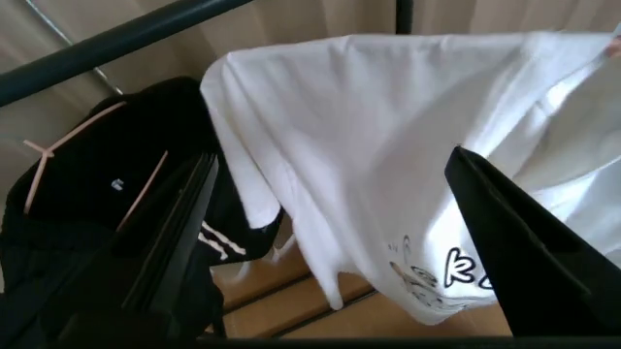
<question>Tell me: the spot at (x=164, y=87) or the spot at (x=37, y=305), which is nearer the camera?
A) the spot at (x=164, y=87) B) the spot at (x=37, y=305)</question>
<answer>B</answer>
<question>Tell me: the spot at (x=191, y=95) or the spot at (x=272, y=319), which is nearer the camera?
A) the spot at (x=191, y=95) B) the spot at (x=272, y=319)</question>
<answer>A</answer>
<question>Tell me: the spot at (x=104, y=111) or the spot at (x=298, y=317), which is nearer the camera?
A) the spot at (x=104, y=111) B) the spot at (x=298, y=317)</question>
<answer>A</answer>
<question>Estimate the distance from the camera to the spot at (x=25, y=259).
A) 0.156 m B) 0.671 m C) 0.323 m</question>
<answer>C</answer>
